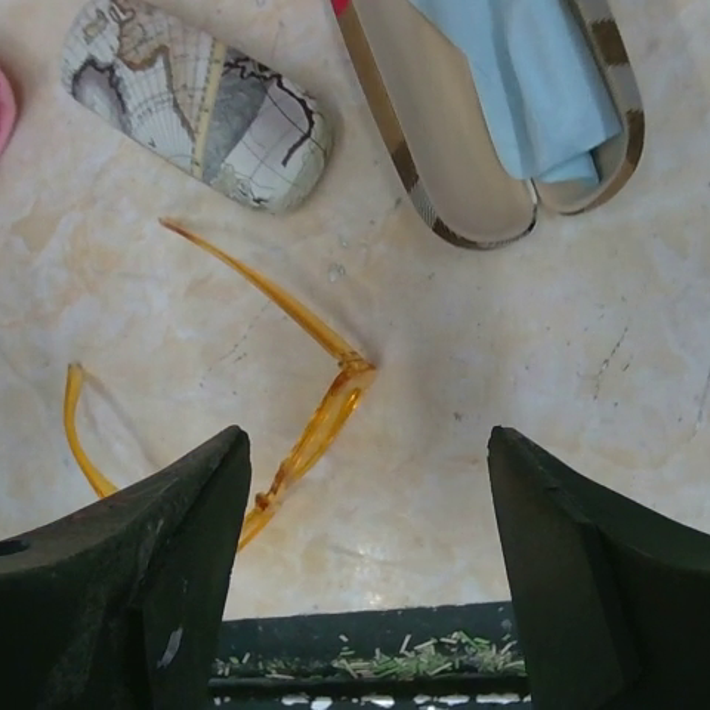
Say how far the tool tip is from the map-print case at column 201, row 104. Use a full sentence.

The gap between the jaw tips and the map-print case is about 191 mm.

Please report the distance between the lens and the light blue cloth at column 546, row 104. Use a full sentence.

Relative to the camera, the light blue cloth sits at a depth of 210 mm.

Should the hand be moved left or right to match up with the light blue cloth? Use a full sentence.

Relative to the end effector, the light blue cloth falls on the right.

